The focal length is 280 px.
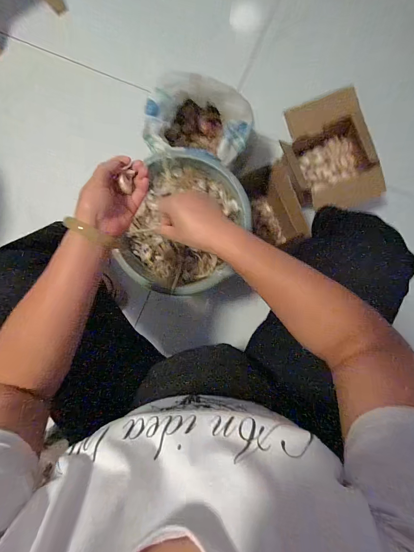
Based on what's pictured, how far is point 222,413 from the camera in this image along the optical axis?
0.827 ft

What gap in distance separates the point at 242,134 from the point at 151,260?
345mm

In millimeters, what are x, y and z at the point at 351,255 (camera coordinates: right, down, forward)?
(223, -32, 429)

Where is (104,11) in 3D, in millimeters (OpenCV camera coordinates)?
(-334, -862, 883)

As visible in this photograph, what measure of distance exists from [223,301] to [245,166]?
376 millimetres

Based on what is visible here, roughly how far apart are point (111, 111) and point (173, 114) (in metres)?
0.615

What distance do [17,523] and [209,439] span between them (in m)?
0.136

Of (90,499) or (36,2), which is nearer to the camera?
(90,499)

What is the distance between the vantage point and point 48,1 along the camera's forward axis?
0.803 metres

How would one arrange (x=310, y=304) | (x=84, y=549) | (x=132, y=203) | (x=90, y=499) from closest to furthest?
(x=84, y=549)
(x=90, y=499)
(x=310, y=304)
(x=132, y=203)

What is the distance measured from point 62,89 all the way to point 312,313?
45.15 inches

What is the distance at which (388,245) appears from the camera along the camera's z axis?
37.6cm

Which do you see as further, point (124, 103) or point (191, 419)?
point (124, 103)

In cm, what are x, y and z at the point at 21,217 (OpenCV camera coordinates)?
(-68.3, -21.8, 102.8)

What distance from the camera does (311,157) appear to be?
2.404ft

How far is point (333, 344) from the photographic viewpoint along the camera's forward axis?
1.008 feet

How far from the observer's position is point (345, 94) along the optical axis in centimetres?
62.0

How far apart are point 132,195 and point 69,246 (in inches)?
4.25

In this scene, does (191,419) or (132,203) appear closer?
(191,419)

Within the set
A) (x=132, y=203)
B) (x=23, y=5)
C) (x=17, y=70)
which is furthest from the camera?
(x=17, y=70)

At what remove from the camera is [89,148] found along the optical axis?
1124mm

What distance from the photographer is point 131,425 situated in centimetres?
25.2

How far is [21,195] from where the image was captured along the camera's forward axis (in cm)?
102.4
